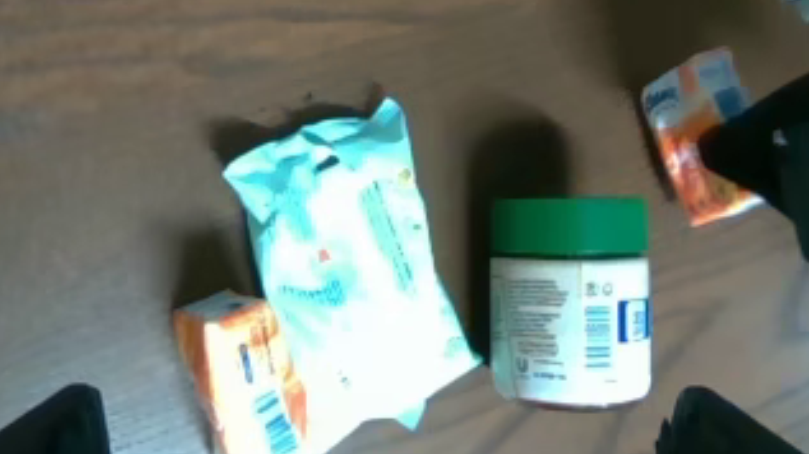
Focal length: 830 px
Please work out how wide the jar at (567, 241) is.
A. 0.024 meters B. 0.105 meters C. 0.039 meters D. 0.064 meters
D.

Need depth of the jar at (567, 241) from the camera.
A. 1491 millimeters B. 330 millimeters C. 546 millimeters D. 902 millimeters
B.

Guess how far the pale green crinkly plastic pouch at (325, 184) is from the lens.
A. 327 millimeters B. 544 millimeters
A.

